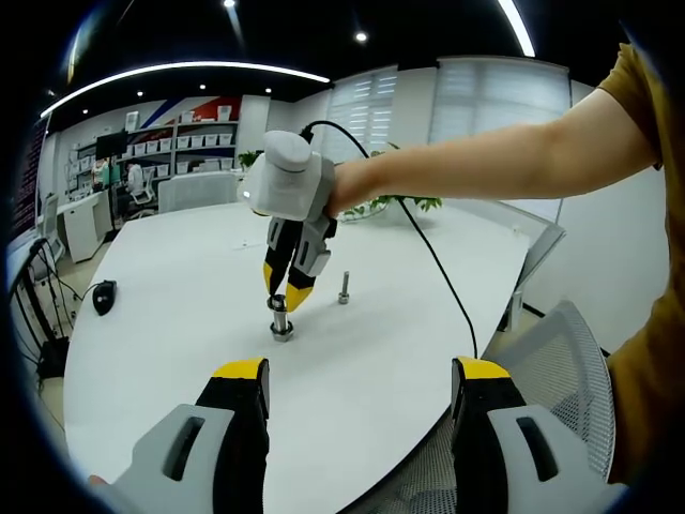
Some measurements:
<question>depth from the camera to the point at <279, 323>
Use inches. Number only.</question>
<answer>11.5</answer>
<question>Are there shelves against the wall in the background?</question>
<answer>Yes, there are</answer>
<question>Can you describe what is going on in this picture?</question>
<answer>In an office-like room, a person's arm holds a white and grey gripper with yellow tips over a metal bolt on a large white table.</answer>
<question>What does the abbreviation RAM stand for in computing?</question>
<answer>Random access memory</answer>
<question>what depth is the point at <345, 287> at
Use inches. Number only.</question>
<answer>15.4</answer>
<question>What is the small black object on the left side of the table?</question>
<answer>A computer mouse</answer>
